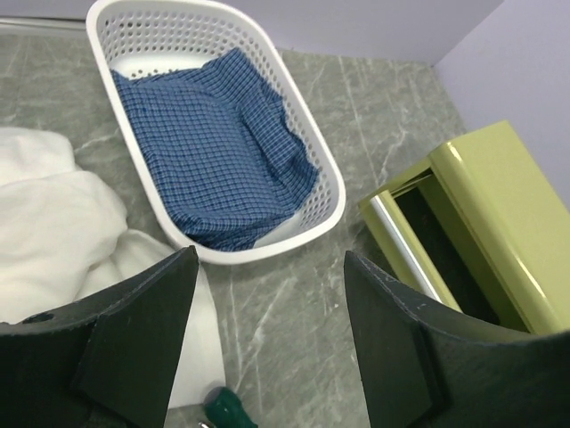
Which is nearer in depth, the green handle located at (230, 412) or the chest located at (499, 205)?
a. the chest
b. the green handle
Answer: b
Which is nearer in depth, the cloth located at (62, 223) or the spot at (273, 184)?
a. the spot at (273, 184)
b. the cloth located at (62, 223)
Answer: b
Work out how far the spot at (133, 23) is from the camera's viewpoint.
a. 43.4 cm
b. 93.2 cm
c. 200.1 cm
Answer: a
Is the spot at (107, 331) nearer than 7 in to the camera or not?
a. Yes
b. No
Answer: a
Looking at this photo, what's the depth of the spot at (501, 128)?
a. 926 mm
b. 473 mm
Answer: b
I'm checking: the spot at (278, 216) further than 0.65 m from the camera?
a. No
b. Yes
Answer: a
